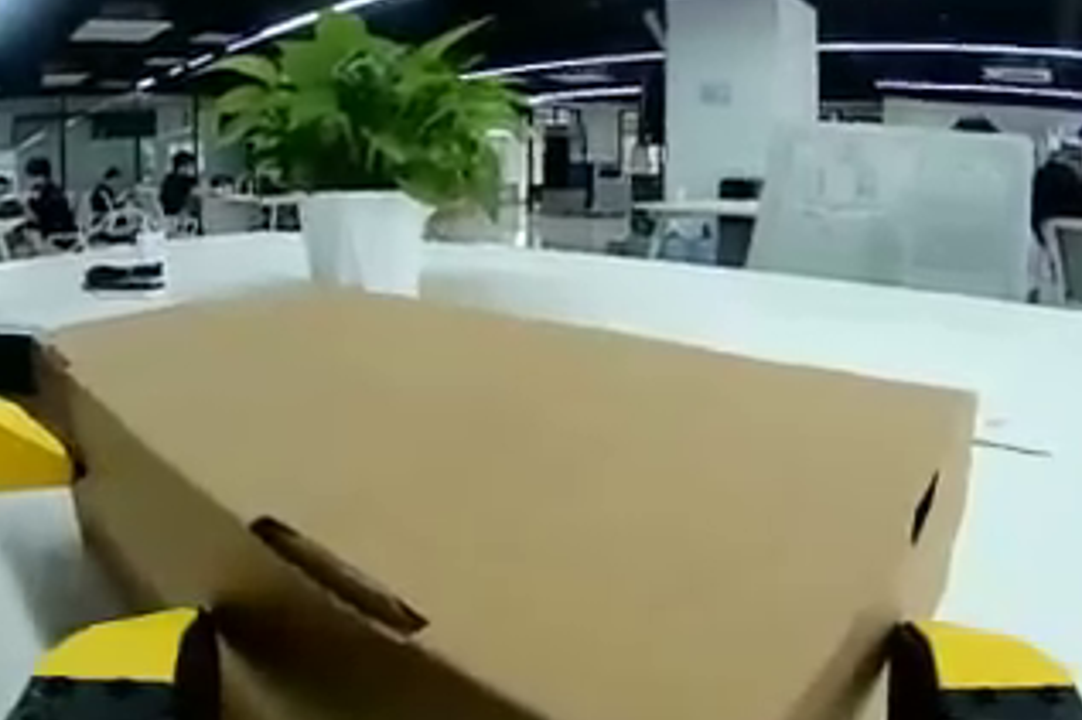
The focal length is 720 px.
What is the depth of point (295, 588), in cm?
9.9
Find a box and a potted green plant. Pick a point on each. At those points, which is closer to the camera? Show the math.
Box: pixel (558, 592), depth ≈ 9.2 cm
Potted green plant: pixel (377, 124), depth ≈ 74.7 cm
Comparison: 9.2 < 74.7
Answer: box
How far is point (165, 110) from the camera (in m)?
5.37
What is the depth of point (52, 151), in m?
4.99
